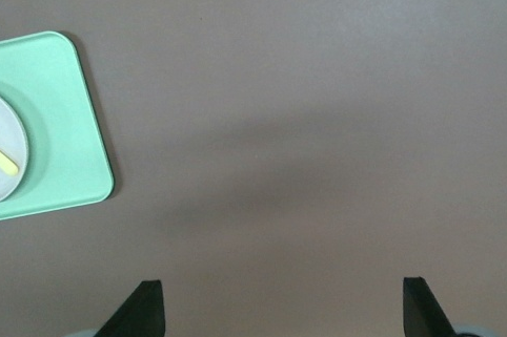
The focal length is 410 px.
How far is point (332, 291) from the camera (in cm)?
64.9
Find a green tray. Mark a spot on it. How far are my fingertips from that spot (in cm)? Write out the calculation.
Where the fingertips would meet: at (283, 284), depth ~ 16.4 cm
Green tray: at (33, 70), depth ~ 60.5 cm
Forward = object depth - fingertip depth = 60.5 - 16.4 = 44.1 cm
Right of the fingertips ~ -40.6 cm
Down from the fingertips ~ -15.8 cm
Distance = sqrt(forward**2 + right**2 + down**2) = sqrt(44.1**2 + (-40.6)**2 + (-15.8)**2) = 62.0 cm
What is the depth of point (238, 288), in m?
0.657
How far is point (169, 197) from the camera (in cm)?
63.5
